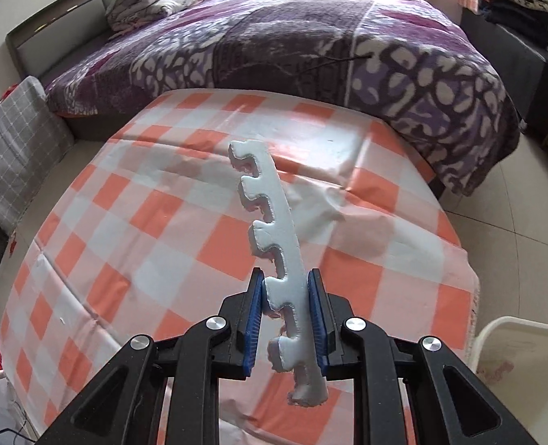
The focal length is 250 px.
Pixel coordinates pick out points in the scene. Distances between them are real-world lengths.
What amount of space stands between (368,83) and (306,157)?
18.6cm

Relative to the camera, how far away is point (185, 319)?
0.21 metres

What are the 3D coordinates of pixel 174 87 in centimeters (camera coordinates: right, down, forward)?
(-23.4, -30.8, 48.4)

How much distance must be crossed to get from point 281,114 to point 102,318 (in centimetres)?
35.4

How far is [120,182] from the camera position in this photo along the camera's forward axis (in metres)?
0.32

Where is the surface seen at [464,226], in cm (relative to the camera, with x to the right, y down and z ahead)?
(45.9, 1.4, 48.0)

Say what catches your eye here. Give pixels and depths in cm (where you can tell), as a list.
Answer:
- white bin (531, 361)
- notched white foam strip (276, 251): 12.0 cm
- purple-quilted bed (288, 56): 35.4 cm
- desk (190, 243): 25.0 cm

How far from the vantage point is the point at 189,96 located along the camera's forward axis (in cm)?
42.7

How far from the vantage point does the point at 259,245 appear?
0.382 ft

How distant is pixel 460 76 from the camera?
0.26 meters

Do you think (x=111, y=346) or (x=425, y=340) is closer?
(x=425, y=340)

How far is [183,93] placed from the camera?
0.44m

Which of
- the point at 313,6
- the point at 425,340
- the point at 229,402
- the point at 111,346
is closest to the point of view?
the point at 425,340

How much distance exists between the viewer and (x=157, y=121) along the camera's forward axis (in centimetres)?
38.3

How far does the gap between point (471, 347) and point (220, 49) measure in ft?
1.89

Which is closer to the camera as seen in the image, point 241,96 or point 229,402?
point 229,402

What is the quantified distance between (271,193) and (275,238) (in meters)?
0.03

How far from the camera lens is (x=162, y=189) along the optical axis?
0.30 m
